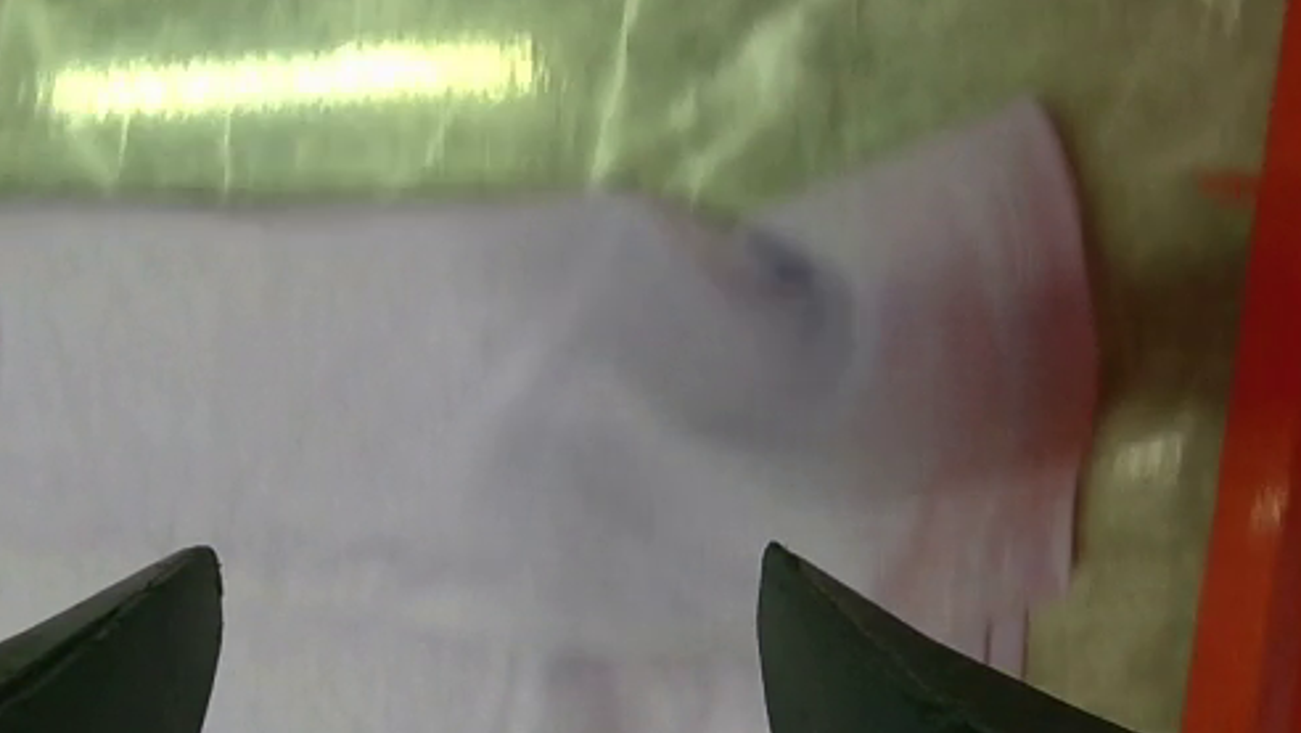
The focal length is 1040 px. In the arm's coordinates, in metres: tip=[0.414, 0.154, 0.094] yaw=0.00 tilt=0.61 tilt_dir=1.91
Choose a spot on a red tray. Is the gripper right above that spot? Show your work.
Red tray: pixel (1267, 697)
Spot straight below the gripper: (583, 428)
Gap right in the picture ~ 0.138 m
Gap up in the picture ~ -0.045 m
Picture right, in the arm's axes = (cos(yaw), sin(yaw)) = (cos(0.00), sin(0.00)) = (1.000, 0.000)
Picture up, in the arm's axes = (-sin(yaw), cos(yaw)) = (0.000, 1.000)
Move = gap right * picture right + gap up * picture up = 0.138 * (1.000, 0.000) + (-0.045) * (0.000, 1.000) = (0.138, -0.045) m
New position = tip + move = (0.414, 0.154) + (0.138, -0.045) = (0.552, 0.109) m
Distance to move = sqrt(0.138**2 + (-0.045)**2) = 0.145 m
Lined up (within 0.02 m)? 0.145 >= 0.02, so no
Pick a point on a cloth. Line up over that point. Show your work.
Cloth: pixel (490, 451)
Spot straight below the gripper: (583, 428)
Gap right in the picture ~ -0.020 m
Gap up in the picture ~ -0.006 m
Picture right, in the arm's axes = (cos(yaw), sin(yaw)) = (cos(0.00), sin(0.00)) = (1.000, 0.000)
Picture up, in the arm's axes = (-sin(yaw), cos(yaw)) = (0.000, 1.000)
Move = gap right * picture right + gap up * picture up = -0.020 * (1.000, 0.000) + (-0.006) * (0.000, 1.000) = (-0.020, -0.006) m
New position = tip + move = (0.414, 0.154) + (-0.020, -0.006) = (0.394, 0.148) m
Distance to move = sqrt((-0.020)**2 + (-0.006)**2) = 0.021 m
Lined up already (within 0.02 m)? 0.021 >= 0.02, so no
